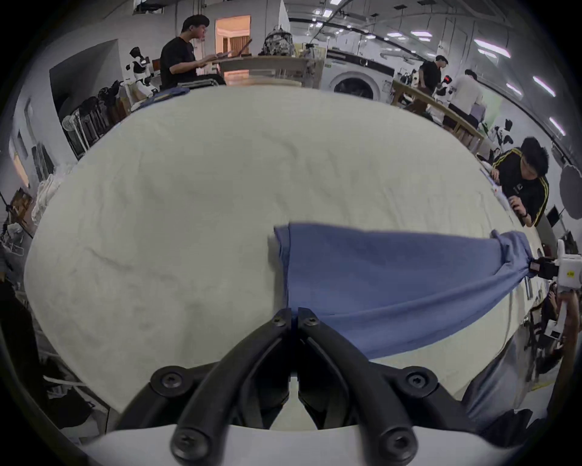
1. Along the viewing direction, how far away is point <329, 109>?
approx. 0.455 m
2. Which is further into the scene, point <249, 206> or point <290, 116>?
point <290, 116>
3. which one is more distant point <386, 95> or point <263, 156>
point <386, 95>
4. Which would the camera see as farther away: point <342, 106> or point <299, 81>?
point <299, 81>
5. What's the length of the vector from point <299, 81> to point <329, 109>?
approx. 1.305 m
